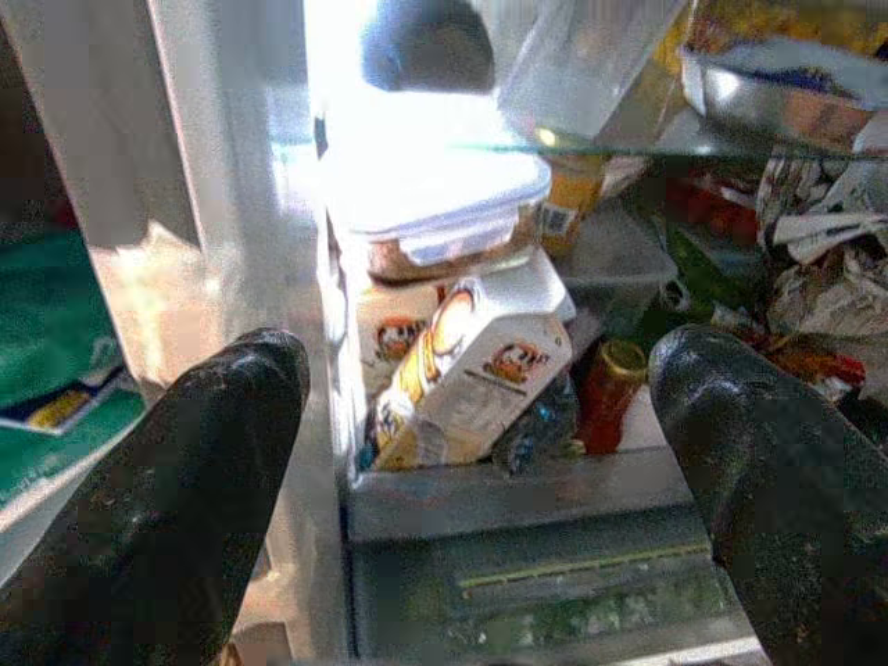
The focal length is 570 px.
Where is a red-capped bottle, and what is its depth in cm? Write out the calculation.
Location: (605, 389)
Opposite edges: (585, 449), (630, 341)
Apparent span = √((630 - 585)² + (449 - 341)²) = 117 px
Actual span ≈ 9.4 cm
Distance from the camera = focal length × actual span / apparent span = 570 × 9.4 / 117 = 45.8 cm
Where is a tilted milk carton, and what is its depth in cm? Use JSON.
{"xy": [466, 366], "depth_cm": 36.5}
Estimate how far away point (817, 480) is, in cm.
6.2
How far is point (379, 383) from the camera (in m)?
0.461
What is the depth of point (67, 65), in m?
0.098
